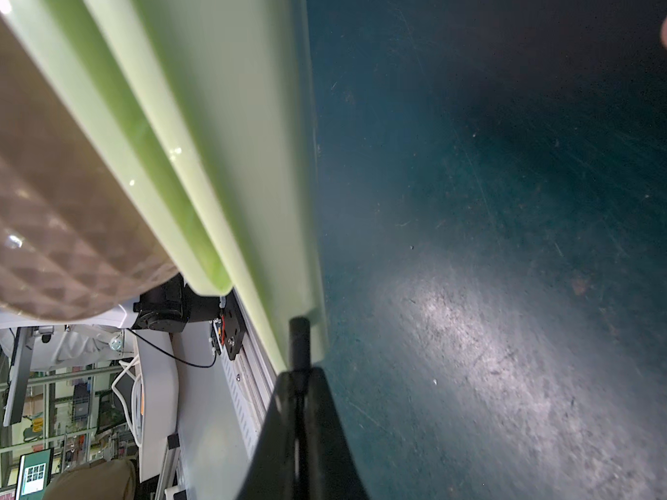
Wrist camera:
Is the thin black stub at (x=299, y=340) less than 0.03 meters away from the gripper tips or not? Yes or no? Yes
